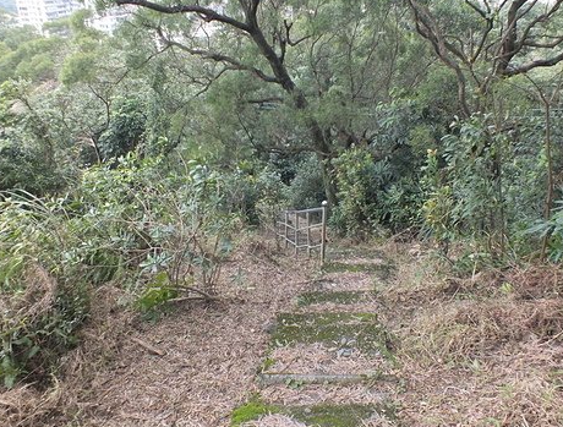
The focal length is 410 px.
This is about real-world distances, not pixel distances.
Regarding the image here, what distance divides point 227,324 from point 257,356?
19.8 inches

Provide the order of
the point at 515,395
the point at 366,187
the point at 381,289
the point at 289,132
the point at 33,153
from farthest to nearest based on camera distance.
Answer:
the point at 289,132 > the point at 366,187 > the point at 33,153 > the point at 381,289 > the point at 515,395

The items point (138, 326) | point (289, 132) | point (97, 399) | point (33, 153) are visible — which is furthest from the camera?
point (289, 132)

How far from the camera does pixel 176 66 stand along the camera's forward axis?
685cm

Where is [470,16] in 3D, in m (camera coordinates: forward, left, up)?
(6.06, -2.92, 3.04)

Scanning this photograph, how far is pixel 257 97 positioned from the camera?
7.12 metres

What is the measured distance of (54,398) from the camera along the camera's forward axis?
6.52 ft

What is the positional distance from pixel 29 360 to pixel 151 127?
6.26 m

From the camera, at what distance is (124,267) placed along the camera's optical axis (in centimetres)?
302

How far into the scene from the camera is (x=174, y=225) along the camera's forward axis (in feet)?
9.90

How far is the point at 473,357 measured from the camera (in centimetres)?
216

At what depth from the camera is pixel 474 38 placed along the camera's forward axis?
6.08 m

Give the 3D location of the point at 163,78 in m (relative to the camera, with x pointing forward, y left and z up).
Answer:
(6.63, 1.91, 2.19)

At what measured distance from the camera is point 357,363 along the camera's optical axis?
2.26m

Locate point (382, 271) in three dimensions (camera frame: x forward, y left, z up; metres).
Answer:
(3.93, -0.99, -0.56)

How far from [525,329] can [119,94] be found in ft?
28.2

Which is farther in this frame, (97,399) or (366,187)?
(366,187)

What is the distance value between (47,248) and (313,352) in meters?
1.73

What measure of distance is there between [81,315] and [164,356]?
0.56 m

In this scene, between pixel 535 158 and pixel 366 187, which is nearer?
pixel 535 158

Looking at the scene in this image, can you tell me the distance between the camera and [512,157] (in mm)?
3471

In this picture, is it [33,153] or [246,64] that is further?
[246,64]

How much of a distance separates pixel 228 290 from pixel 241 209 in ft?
8.59
